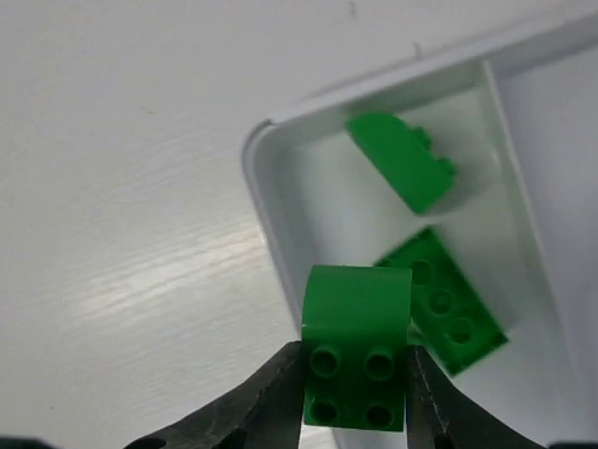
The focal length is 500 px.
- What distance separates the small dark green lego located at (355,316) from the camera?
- around 13.6 cm
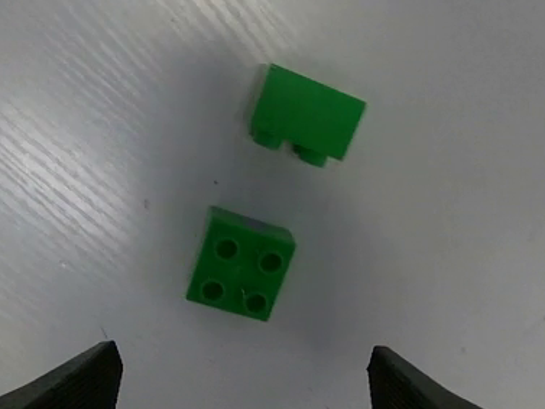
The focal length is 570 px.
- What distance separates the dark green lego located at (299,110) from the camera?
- around 17.0 cm
